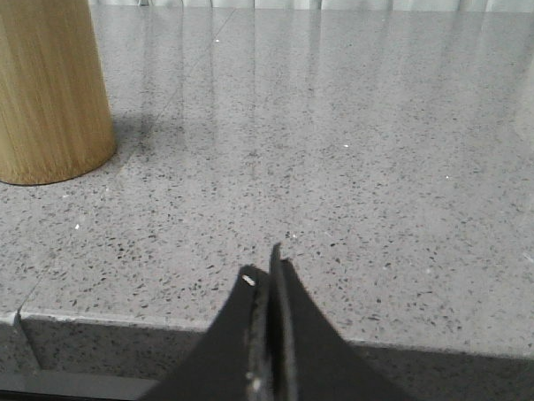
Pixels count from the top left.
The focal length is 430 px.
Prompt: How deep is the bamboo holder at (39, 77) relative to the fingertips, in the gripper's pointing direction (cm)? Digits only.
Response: 14.3

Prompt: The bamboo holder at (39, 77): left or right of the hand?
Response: left

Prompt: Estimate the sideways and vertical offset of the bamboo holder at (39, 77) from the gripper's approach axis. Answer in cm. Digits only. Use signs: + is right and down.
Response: (-12.3, -3.8)

